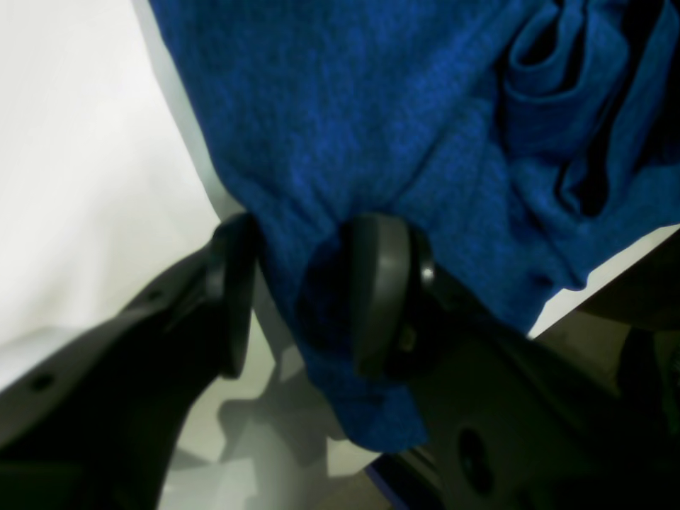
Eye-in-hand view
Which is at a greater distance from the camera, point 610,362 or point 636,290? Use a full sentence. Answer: From the camera's viewpoint, the farther of point 610,362 and point 636,290 is point 610,362.
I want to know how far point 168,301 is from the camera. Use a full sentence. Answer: The camera depth at point 168,301 is 7.9 centimetres.
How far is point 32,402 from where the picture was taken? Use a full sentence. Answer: Point 32,402 lies at roughly 5.1 centimetres from the camera.
